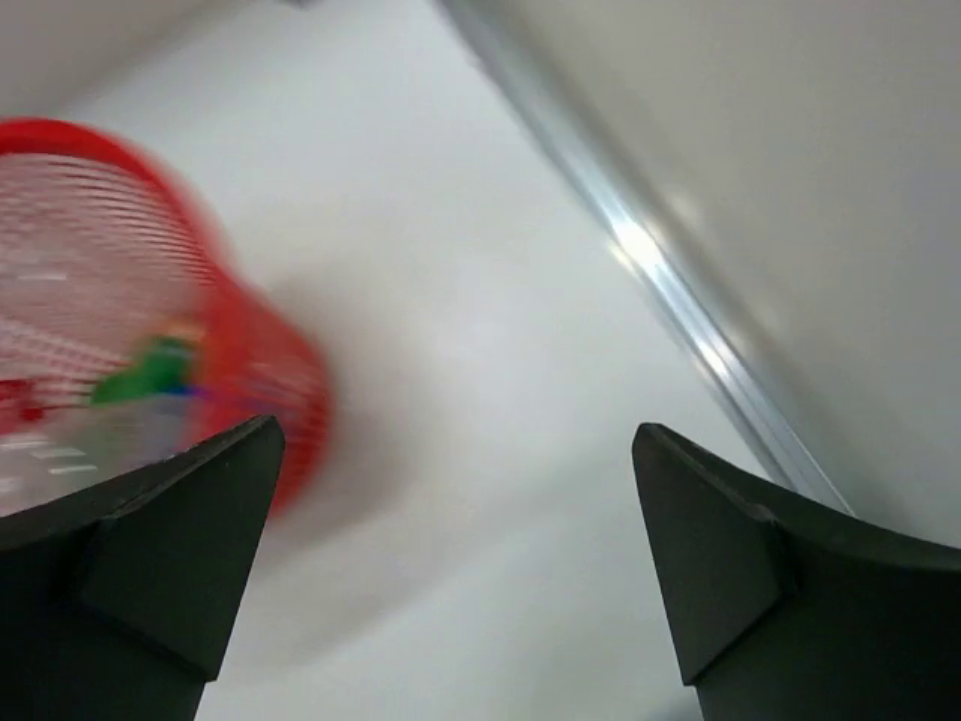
Would the green bottle at (150, 368) remain out ahead of the end effector after it moves 20 inches forward? True or false?
Answer:
false
What is the forward (approach-axis) distance from the jaw tips to the bin at (225, 346)?
Answer:
3.7 inches
To grab the green bottle at (150, 368), do I steer left or right?
Answer:
left
How far are you from the metal rail at (676, 286)? Measure from the fingertips.
Answer:
13.5 inches
How far apart sideways are the gripper tips and the bin at (225, 346), and in what direction?
Answer:
left by 4.3 inches
